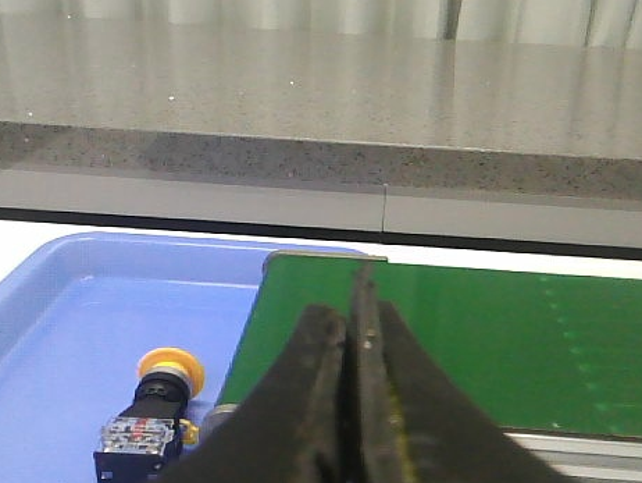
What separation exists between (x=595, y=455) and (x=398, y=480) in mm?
264

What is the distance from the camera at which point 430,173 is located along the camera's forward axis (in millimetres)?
593

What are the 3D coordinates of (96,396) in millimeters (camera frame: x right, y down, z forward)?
(-132, 90, 419)

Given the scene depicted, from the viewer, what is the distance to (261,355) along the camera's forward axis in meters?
0.349

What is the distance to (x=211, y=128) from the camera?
60.9cm

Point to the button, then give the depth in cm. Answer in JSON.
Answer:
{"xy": [153, 409], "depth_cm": 36.1}

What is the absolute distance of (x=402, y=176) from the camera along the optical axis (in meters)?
0.596

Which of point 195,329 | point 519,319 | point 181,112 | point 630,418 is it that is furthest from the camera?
point 181,112

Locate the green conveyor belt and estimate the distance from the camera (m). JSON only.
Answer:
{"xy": [555, 348], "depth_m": 0.359}

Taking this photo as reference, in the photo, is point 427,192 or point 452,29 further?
point 452,29

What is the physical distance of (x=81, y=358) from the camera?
17.89 inches

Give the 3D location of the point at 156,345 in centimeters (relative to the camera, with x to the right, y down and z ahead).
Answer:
(-10.9, 6.9, 46.7)

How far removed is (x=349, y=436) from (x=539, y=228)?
0.551 m

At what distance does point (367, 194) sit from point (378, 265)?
0.181 meters

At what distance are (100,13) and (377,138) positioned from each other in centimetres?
77.7

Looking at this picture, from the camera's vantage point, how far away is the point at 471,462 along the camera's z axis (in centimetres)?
7.1

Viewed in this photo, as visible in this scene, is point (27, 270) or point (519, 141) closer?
point (27, 270)

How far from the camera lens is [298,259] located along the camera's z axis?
0.438 metres

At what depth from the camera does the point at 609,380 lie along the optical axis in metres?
0.335
